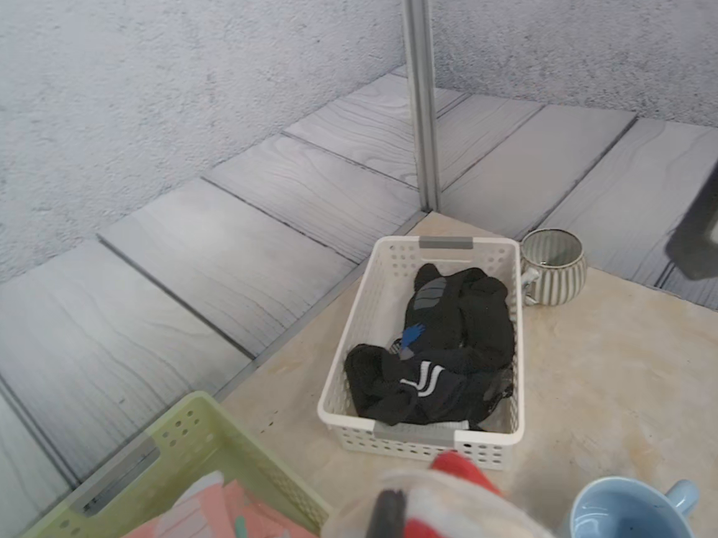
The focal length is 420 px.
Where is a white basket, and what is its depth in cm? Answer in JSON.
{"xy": [397, 254], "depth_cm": 61.6}
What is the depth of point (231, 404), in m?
0.533
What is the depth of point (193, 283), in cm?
51.8
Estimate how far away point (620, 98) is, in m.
0.564
